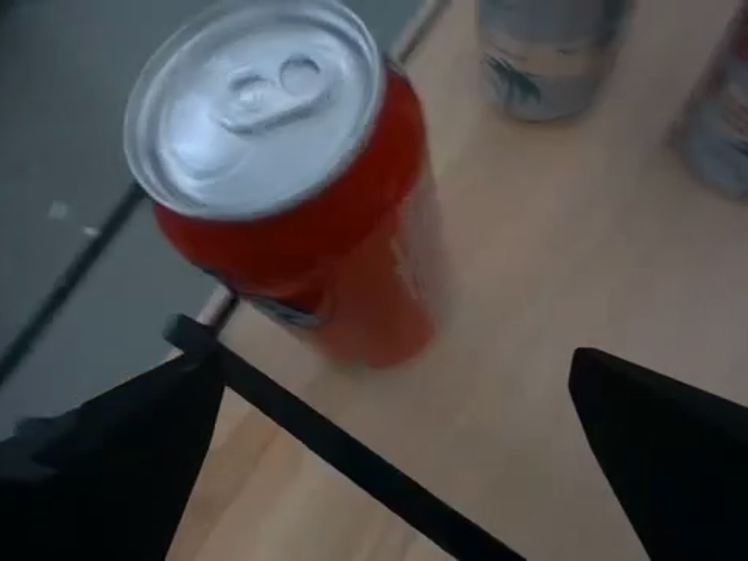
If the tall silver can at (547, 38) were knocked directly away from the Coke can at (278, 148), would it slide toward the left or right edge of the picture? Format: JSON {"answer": "right"}
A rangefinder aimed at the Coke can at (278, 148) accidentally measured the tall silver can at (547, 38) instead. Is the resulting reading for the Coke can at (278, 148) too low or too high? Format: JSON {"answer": "too high"}
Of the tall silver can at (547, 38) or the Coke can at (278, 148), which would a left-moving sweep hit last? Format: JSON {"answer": "the Coke can"}
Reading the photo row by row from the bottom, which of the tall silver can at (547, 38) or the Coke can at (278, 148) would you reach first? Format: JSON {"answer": "the Coke can"}
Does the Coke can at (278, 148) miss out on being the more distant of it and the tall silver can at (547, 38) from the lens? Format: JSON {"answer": "yes"}
